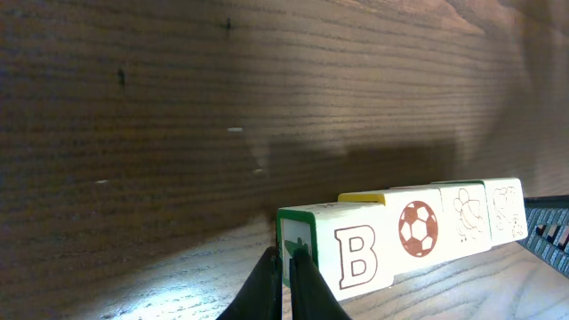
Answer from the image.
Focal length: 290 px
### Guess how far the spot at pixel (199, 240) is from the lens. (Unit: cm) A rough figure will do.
Somewhere near 10 cm.

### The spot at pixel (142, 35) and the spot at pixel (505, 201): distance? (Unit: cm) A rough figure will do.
Somewhere around 16 cm.

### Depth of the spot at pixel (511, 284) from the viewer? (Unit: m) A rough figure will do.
Approximately 0.23 m.

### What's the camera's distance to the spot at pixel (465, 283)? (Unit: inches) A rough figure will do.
It's roughly 8 in from the lens.

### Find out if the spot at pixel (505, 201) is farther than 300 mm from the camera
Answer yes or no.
no

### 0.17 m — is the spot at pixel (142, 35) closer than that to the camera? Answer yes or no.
yes

